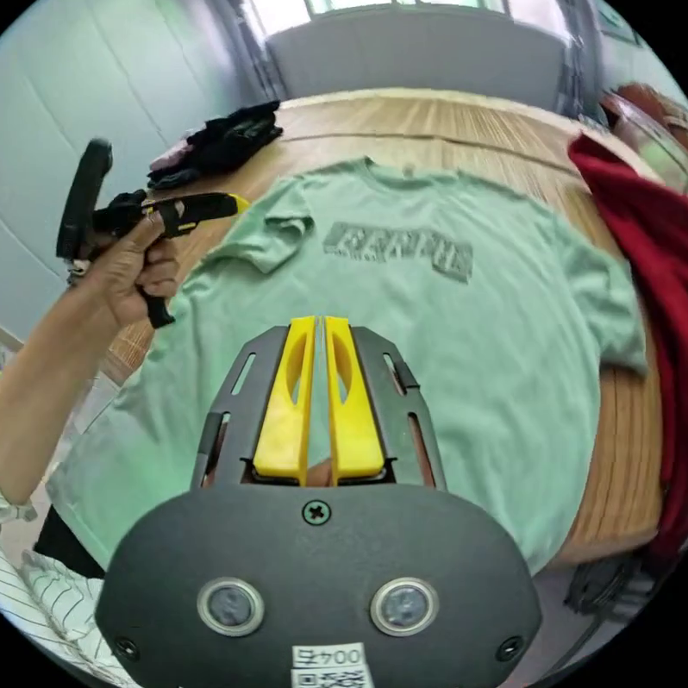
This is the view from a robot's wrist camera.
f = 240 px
Q: Estimate how far pixel (x=218, y=167) lies from pixel (x=167, y=347) in the physical scene.
A) 757 millimetres B) 418 millimetres
A: A
Q: distance from camera to pixel (x=167, y=347)?
A) 47 millimetres B) 364 millimetres C) 93 millimetres D) 184 millimetres
A: B
Q: Between pixel (x=498, y=327) and pixel (x=498, y=456), how far is it?
A) 86 millimetres B) 176 millimetres C) 123 millimetres
A: B
Q: Give me the depth of pixel (x=498, y=456).
A) 159 millimetres B) 239 millimetres
A: B
Q: Pixel (x=498, y=327) is how far from the camera?
A) 311 millimetres B) 217 millimetres
A: A
Q: Depth reading at pixel (x=277, y=246)?
A) 437 millimetres B) 613 millimetres C) 1206 millimetres D) 860 millimetres
A: A
Q: From this vantage point, how far off is pixel (x=473, y=290)?
A) 730 millimetres B) 342 millimetres
A: B
